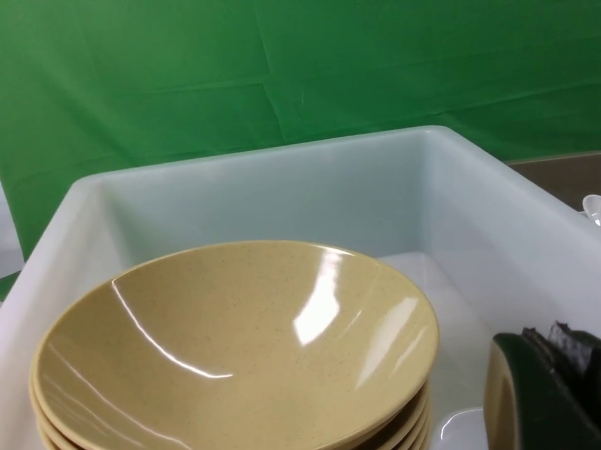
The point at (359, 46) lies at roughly 61.4cm from the camera.
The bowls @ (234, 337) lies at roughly 41.3cm from the camera.
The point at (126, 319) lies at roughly 38.1cm from the camera.
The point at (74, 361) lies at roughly 32.9cm from the camera.
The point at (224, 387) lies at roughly 39.0cm from the camera.
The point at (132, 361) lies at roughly 36.9cm from the camera.
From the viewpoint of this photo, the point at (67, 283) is 44.4cm away.
